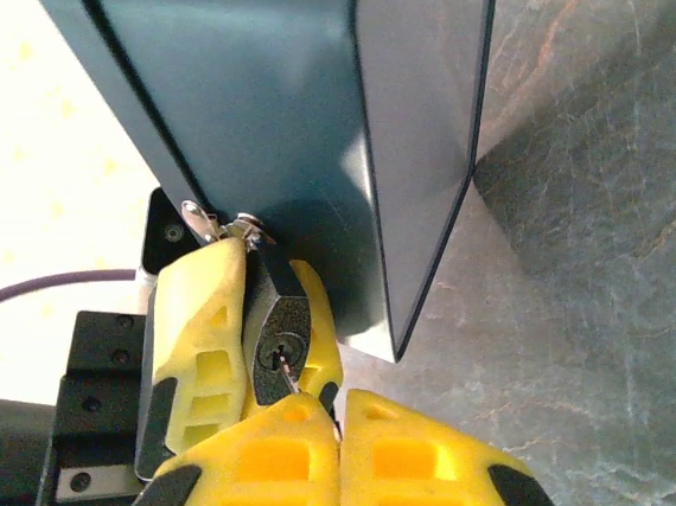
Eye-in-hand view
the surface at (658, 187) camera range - 14cm
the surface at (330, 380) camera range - 13cm
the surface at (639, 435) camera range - 14cm
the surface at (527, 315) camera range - 20cm
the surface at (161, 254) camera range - 20cm
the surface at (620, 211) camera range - 15cm
